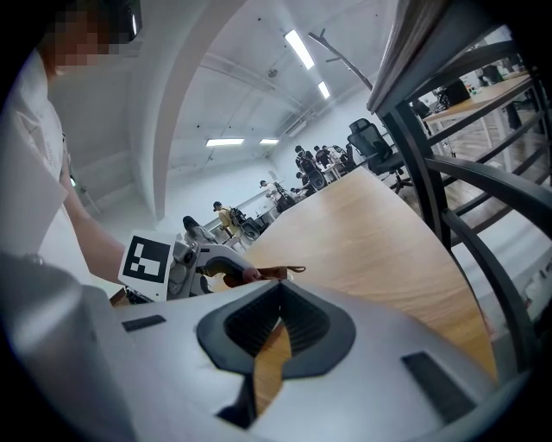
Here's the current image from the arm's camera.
What is the depth value of the spot at (250, 252)? In centimeters, please. That's 69.0 cm.
Seen from the camera, which is farther off, the spot at (303, 228) or the spot at (247, 300)? The spot at (303, 228) is the farther one.
What's the camera depth reading for the spot at (207, 110)? In centimeters, please. Roughly 191.9 cm from the viewpoint.
Work out whether the spot at (365, 252) or the spot at (341, 115) is the more distant one. The spot at (341, 115).
Report the depth value at the spot at (313, 169). In centimeters, please. I'd estimate 258.8 cm.
